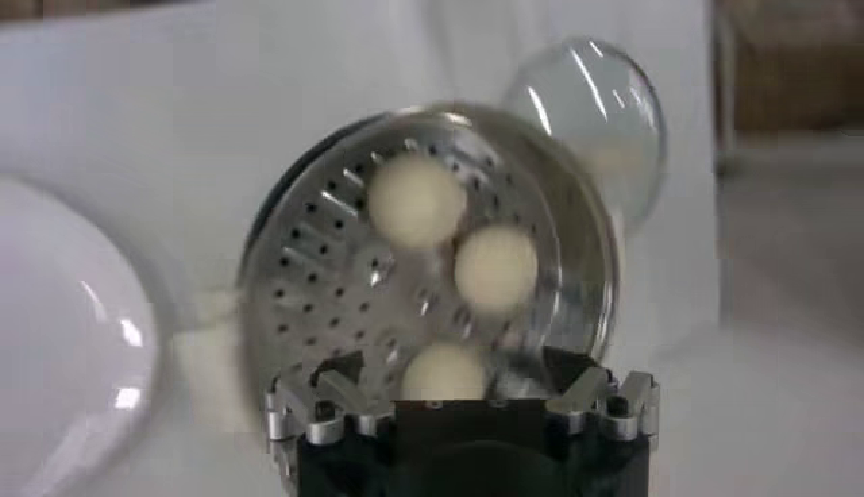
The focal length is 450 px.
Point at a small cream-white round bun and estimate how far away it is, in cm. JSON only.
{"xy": [419, 197], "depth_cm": 32.1}
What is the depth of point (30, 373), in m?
0.406
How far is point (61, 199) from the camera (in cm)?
39.3
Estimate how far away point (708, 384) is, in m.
0.652
